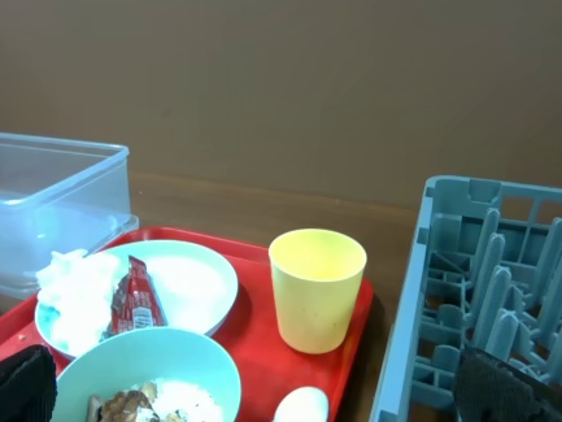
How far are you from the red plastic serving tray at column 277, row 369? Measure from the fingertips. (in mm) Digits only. 257
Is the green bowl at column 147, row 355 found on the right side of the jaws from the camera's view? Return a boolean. false
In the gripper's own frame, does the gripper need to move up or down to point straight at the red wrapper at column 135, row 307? down
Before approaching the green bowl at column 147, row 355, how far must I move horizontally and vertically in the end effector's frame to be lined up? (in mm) 80 left / 154 down
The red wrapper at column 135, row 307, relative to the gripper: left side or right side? left
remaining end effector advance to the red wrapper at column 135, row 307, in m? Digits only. 0.222
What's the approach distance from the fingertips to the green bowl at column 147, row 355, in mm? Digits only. 167
